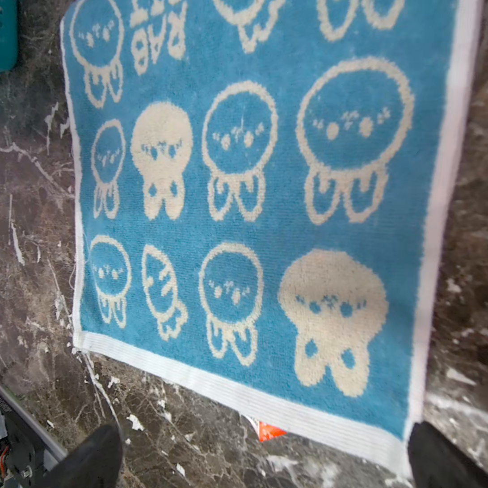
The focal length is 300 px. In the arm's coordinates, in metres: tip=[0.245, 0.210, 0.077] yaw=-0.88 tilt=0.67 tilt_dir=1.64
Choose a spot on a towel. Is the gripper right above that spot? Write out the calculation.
Towel: pixel (254, 209)
Spot straight below the gripper: (331, 367)
Offset right in the picture: about -0.043 m
Offset up in the picture: about 0.073 m
Picture right, in the arm's axes = (cos(yaw), sin(yaw)) = (cos(-0.88), sin(-0.88)) = (0.637, -0.771)
Picture up, in the arm's axes = (-sin(yaw), cos(yaw)) = (0.771, 0.637)
Move = offset right * picture right + offset up * picture up = -0.043 * (0.637, -0.771) + 0.073 * (0.771, 0.637) = (0.029, 0.080) m
New position = tip + move = (0.245, 0.210) + (0.029, 0.080) = (0.274, 0.290) m
Distance to move = sqrt(0.029^2 + 0.080^2) = 0.085 m
Lined up (within 0.02 m)? 0.085 >= 0.02, so no
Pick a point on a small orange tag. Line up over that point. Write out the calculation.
Small orange tag: pixel (270, 431)
Spot straight below the gripper: (331, 367)
Offset right in the picture: about -0.038 m
Offset up in the picture: about -0.046 m
Picture right, in the arm's axes = (cos(yaw), sin(yaw)) = (cos(-0.88), sin(-0.88)) = (0.637, -0.771)
Picture up, in the arm's axes = (-sin(yaw), cos(yaw)) = (0.771, 0.637)
Move = offset right * picture right + offset up * picture up = -0.038 * (0.637, -0.771) + (-0.046) * (0.771, 0.637) = (-0.060, 0.000) m
New position = tip + move = (0.245, 0.210) + (-0.060, 0.000) = (0.185, 0.210) m
Distance to move = sqrt((-0.060)^2 + 0.000^2) = 0.060 m
Lined up before the move (within 0.02 m)? 0.060 >= 0.02, so no
